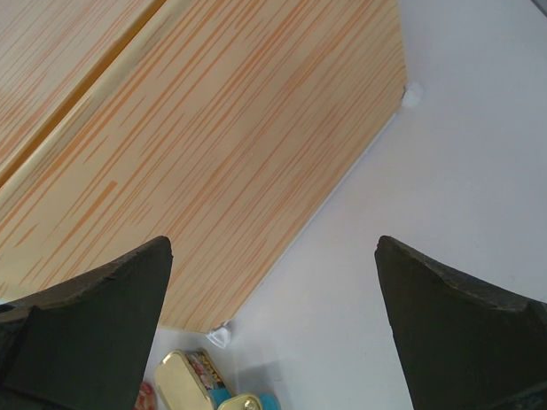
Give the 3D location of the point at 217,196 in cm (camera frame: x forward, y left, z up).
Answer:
(30.9, 5.0, 0.8)

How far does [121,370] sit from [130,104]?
167mm

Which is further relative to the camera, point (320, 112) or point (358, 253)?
point (358, 253)

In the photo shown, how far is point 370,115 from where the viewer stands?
0.418 m

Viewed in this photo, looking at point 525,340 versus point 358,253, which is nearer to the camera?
point 525,340

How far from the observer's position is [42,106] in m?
0.204

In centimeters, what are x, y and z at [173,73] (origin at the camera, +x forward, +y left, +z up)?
(22.6, 6.5, 8.6)

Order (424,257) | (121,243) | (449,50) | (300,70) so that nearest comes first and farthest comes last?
(424,257) < (121,243) < (300,70) < (449,50)

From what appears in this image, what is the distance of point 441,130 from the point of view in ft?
1.404

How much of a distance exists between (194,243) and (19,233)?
13.9cm

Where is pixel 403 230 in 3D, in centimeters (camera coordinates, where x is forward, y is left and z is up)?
(40.2, -15.2, -3.0)

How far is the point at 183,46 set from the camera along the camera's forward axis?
0.727 ft

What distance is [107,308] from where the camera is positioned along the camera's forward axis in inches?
3.66

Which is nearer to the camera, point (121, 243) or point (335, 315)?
point (121, 243)

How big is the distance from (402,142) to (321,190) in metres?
0.125

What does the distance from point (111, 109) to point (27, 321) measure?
17.5cm

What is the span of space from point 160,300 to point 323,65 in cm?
26.3

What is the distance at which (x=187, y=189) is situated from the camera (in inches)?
11.11

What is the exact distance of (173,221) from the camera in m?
0.289

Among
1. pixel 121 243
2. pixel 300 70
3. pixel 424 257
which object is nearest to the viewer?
pixel 424 257

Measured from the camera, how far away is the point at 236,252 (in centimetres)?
37.1

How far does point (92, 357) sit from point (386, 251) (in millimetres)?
104

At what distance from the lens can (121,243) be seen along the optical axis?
0.264m
